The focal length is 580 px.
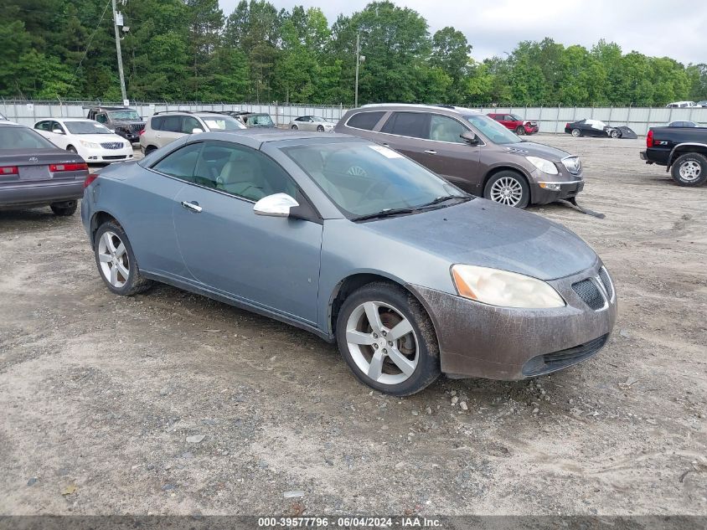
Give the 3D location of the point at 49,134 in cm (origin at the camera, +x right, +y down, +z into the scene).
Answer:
(-878, -377, 1683)

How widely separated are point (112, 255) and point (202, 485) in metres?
3.22

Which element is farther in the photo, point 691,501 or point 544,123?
point 544,123

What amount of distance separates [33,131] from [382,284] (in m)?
7.93

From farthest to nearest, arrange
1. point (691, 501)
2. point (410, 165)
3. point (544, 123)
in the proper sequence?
1. point (544, 123)
2. point (410, 165)
3. point (691, 501)

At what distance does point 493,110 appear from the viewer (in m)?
52.2

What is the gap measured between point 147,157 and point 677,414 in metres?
4.54

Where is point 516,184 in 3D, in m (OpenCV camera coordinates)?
(2.75, -1.36, 9.84)

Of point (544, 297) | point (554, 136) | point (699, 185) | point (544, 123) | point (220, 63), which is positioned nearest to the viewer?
point (544, 297)

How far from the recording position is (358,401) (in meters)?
3.59

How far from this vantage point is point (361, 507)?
2654 mm

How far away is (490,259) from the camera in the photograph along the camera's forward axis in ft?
11.1

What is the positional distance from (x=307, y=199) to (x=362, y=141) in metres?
1.24

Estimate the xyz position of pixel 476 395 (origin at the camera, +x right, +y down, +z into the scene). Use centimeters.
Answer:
(78, 83, 369)

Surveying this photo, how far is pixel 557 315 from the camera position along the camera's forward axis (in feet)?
10.7

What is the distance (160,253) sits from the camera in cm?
478

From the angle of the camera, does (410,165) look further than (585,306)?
Yes

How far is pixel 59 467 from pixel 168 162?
278 cm

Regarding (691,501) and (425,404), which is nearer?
(691,501)

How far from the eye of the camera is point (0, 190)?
7.82m

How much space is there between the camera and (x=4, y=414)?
11.1ft

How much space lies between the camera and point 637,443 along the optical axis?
3.18 meters

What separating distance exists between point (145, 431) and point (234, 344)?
1.24 meters
